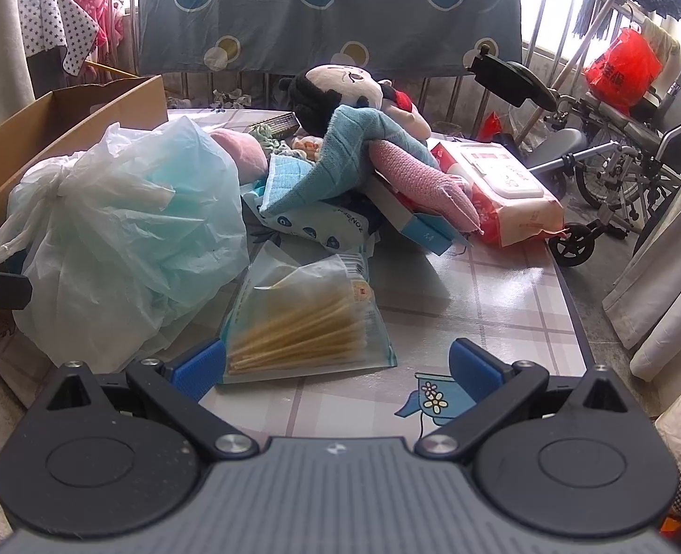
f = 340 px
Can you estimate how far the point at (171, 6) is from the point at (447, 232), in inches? Roughly 66 in.
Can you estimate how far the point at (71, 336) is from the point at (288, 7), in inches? Roughly 59 in.
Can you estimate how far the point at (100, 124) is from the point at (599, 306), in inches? Roughly 50 in.
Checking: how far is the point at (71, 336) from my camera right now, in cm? Roughly 17 cm.
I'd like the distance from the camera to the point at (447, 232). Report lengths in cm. Roughly 31 cm.
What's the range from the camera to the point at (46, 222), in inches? Roughly 7 in.
